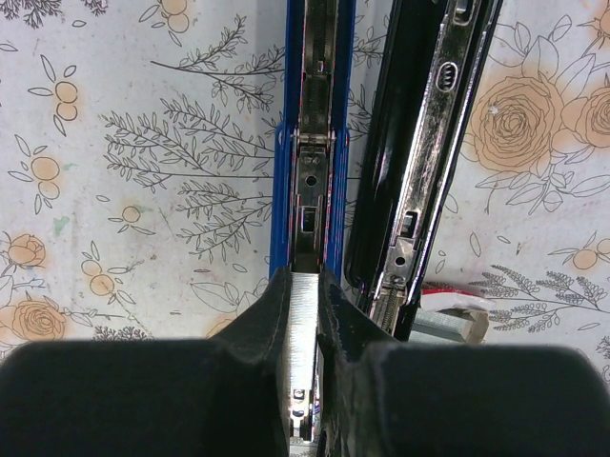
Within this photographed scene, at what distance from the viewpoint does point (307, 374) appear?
165 mm

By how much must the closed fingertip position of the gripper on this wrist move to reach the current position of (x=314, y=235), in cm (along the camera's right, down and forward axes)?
(0.3, -1.7, -0.4)

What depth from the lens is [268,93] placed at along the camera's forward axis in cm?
16.0

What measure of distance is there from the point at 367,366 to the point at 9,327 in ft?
0.747

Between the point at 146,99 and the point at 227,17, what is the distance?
49 mm

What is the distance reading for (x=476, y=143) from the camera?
6.49 inches

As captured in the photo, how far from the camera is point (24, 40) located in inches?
6.09

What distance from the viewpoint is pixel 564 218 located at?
175mm

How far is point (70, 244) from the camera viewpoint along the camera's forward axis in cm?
18.1

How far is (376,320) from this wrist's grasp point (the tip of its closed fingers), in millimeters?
38

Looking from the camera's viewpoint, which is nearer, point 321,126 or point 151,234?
point 321,126

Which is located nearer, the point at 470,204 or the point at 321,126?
the point at 321,126

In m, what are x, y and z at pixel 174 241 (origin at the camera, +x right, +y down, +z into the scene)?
(-0.064, 0.004, 0.180)

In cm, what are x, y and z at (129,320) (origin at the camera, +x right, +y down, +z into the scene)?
(-9.3, 4.5, 19.2)

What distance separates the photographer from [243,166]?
0.555 ft

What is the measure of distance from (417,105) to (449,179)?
31mm

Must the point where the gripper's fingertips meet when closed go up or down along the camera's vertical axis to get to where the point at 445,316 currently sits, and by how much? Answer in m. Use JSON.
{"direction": "down", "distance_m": 0.024}

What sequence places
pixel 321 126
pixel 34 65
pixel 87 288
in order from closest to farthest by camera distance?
pixel 321 126
pixel 34 65
pixel 87 288

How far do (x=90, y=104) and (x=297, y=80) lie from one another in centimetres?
9.6

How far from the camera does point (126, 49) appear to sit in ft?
0.509

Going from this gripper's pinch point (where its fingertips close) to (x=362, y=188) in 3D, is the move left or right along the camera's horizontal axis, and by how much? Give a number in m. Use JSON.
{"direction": "right", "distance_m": 0.024}

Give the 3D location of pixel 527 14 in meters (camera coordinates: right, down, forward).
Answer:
(0.089, -0.089, 0.150)

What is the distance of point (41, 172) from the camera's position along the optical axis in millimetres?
171

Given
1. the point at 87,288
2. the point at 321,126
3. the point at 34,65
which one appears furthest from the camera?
the point at 87,288

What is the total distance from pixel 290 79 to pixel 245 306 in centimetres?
11.1

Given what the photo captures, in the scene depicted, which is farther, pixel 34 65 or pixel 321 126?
pixel 34 65

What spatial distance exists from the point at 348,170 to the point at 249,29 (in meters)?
0.072
